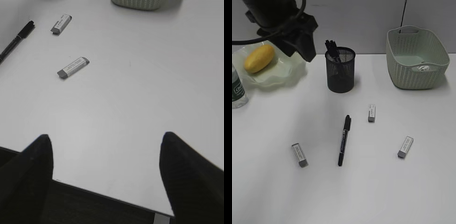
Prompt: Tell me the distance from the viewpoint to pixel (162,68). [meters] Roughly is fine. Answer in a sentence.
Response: Pixel (162,68) lies at roughly 0.42 meters from the camera.

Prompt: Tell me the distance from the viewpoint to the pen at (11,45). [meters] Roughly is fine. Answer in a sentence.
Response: The pen at (11,45) lies at roughly 0.44 meters from the camera.

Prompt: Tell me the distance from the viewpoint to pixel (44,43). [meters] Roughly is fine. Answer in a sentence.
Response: Pixel (44,43) lies at roughly 0.45 meters from the camera.

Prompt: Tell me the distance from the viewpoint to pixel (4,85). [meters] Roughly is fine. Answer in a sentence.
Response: Pixel (4,85) lies at roughly 0.40 meters from the camera.

